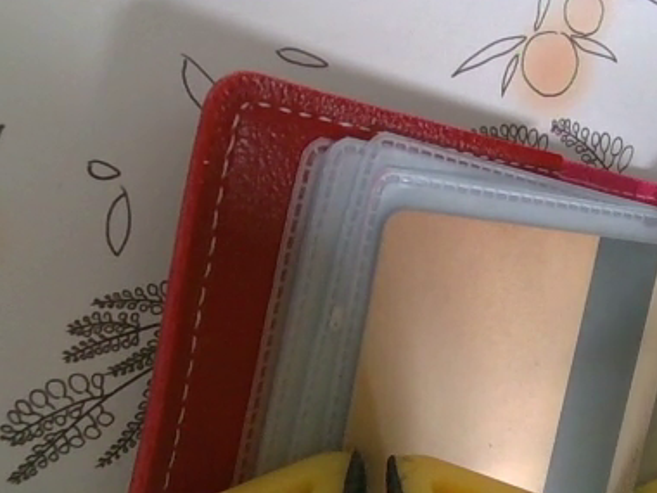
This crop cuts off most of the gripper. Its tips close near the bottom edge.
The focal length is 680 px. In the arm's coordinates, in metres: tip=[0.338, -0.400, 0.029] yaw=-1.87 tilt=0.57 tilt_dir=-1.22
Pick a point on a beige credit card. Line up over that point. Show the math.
Beige credit card: pixel (478, 343)
Where the gripper would land: (373, 482)
Error right in the picture ≈ 0.016 m
Error up in the picture ≈ 0.019 m
Picture right, in the arm's axes = (cos(yaw), sin(yaw)) = (cos(-1.87), sin(-1.87)) = (-0.295, -0.956)
Picture up, in the arm's axes = (-sin(yaw), cos(yaw)) = (0.956, -0.295)
Move = error right × picture right + error up × picture up = 0.016 × (-0.295, -0.956) + 0.019 × (0.956, -0.295) = (0.013, -0.021) m
Goal = tip + move = (0.338, -0.400) + (0.013, -0.021) = (0.351, -0.421) m
Length of the move = √(0.013² + (-0.021)²) = 0.025 m
Lined up before the move (within 0.02 m)? 0.025 ≥ 0.02, so no
